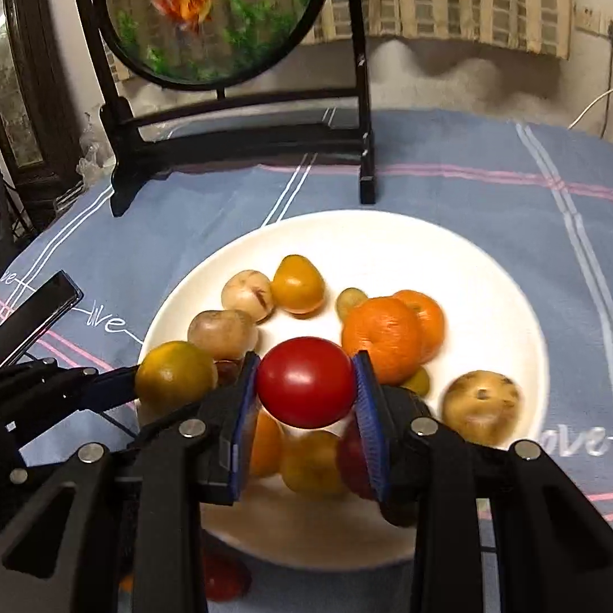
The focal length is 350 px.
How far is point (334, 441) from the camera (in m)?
0.150
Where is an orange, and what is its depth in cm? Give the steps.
Pixel: (381, 327)
Edges: (353, 308), (419, 366)
Span in pixels = sqrt((419 - 353)**2 + (366 - 308)**2) = 88 px
Actual span ~ 4.4 cm
Depth = focal length * actual span / span in pixels = 350 * 4.4 / 88 = 17.5 cm
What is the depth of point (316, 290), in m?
0.235
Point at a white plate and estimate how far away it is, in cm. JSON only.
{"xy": [378, 252], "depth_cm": 27.2}
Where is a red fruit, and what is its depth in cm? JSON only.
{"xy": [349, 454], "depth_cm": 12.7}
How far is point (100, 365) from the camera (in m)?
0.234
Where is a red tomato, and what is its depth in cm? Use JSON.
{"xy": [306, 378], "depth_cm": 10.0}
